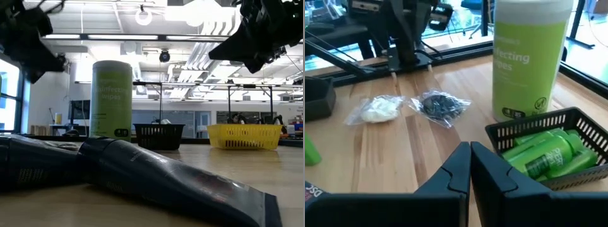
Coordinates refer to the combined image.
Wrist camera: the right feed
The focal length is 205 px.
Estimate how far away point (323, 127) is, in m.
0.43
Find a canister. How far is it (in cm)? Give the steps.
Location: (529, 57)
Edge pixels: (492, 59), (560, 62)
Size in the image = √((560 - 492)² + (62 - 59)²) = 68 px
Actual size ≈ 9.9 cm
Distance = focal length · actual size / size in the image = 205 · 9.9 / 68 = 29.8 cm
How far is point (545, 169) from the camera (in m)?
0.25
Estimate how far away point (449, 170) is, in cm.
7.1
